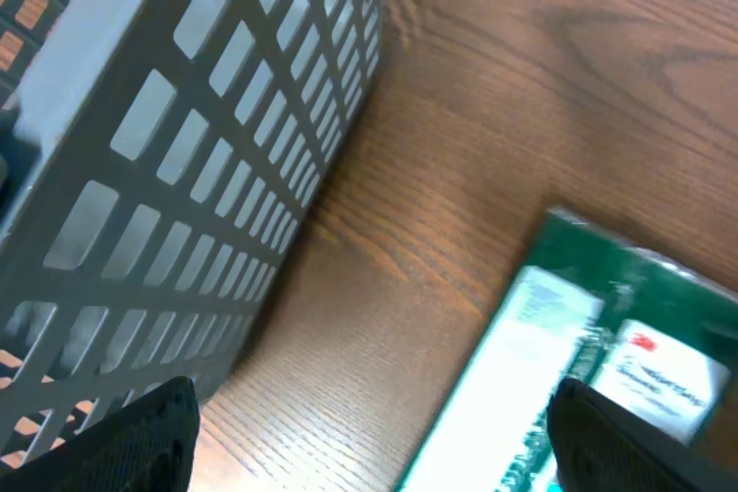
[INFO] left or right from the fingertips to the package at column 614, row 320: right
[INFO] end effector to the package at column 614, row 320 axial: 0.17 m
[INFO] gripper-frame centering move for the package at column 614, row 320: right by 0.16 m, then down by 0.10 m
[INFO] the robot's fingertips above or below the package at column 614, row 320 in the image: below
